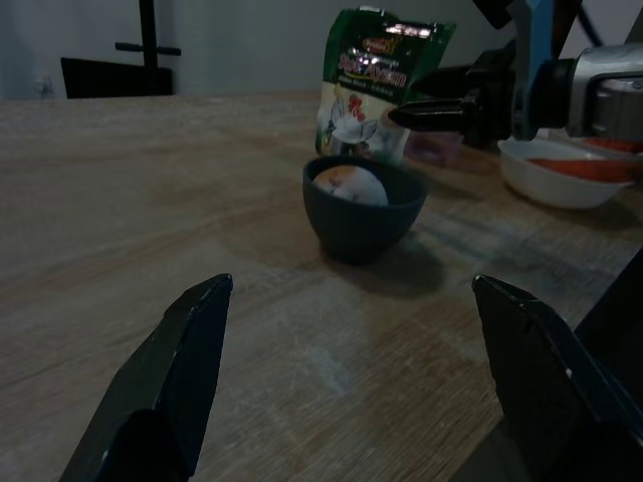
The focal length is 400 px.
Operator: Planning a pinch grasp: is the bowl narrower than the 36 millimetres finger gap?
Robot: No
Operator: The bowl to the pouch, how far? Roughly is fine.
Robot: 238 millimetres
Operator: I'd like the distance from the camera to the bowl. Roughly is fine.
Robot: 274 millimetres
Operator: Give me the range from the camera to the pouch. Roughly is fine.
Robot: 458 millimetres
